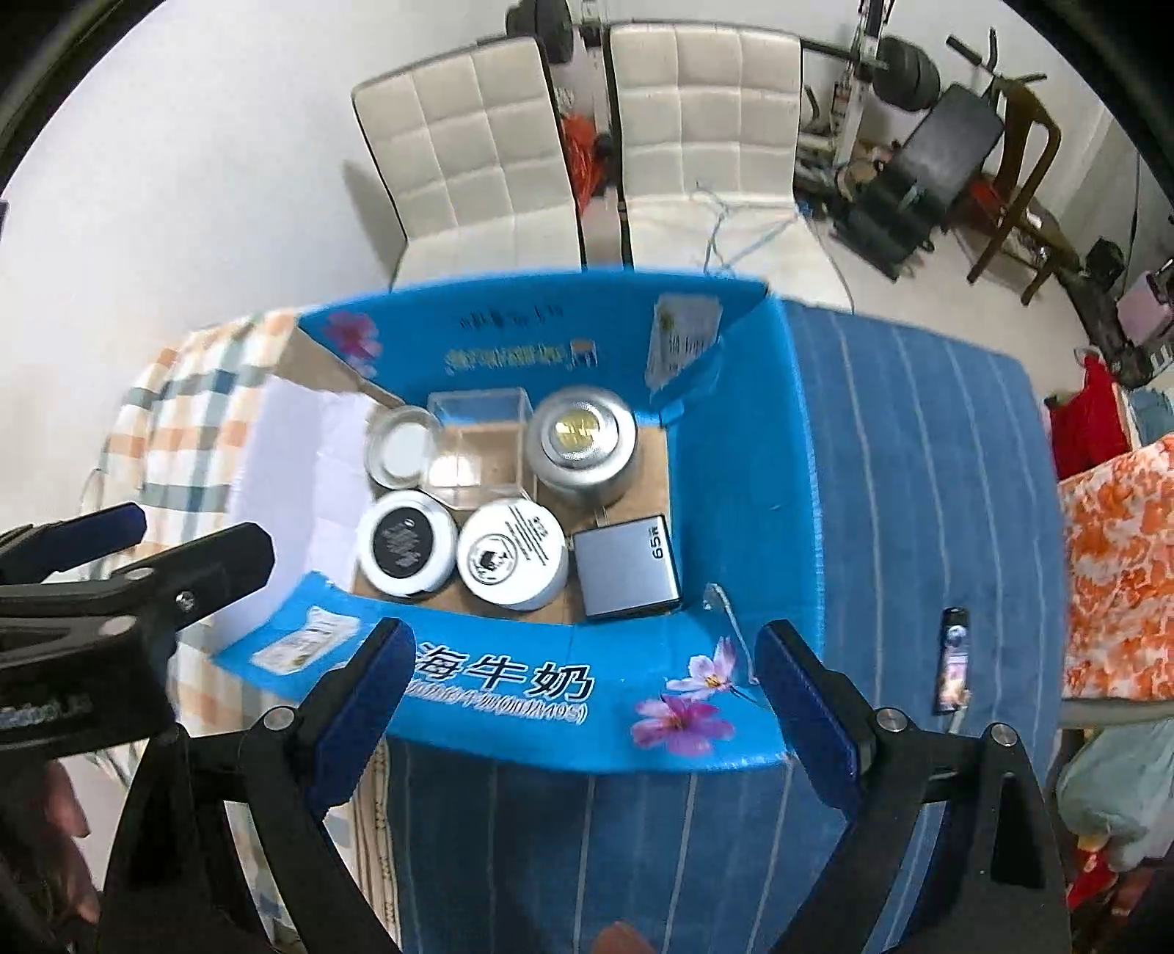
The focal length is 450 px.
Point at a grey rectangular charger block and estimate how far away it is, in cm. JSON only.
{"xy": [628, 569], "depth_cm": 25.9}
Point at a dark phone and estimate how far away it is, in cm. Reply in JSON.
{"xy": [952, 660], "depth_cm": 23.5}
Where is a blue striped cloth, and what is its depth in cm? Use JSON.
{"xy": [916, 456], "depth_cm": 29.1}
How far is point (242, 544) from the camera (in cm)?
9.5
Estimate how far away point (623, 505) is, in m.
0.302
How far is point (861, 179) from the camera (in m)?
1.146
